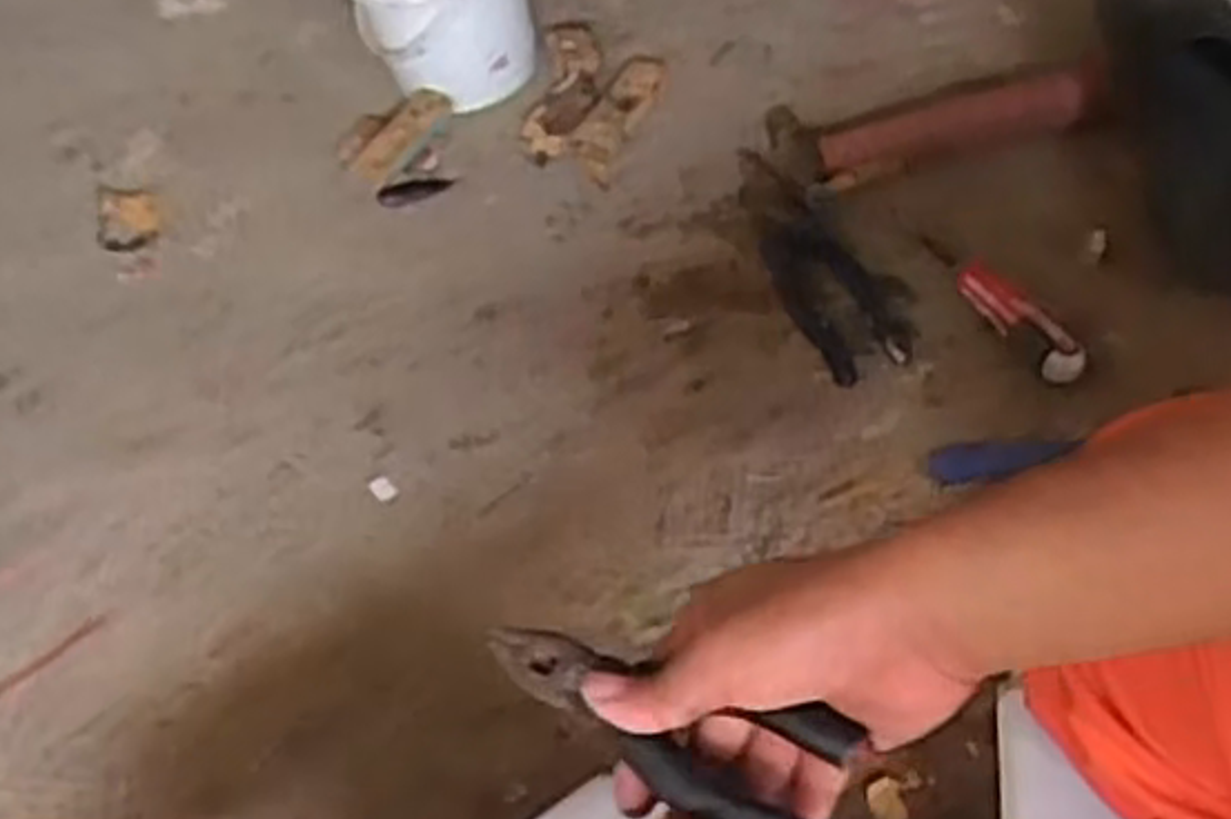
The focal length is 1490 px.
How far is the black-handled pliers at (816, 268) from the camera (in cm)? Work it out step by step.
Edge pixels: (744, 151), (902, 364)
Real size across the line of sight ≈ 17.5 cm
Apparent size = √((902 - 744)² + (364 - 151)²) = 265 px
Depth = focal length × real size / apparent size = 1490 × 17.5 / 265 = 98.4 cm
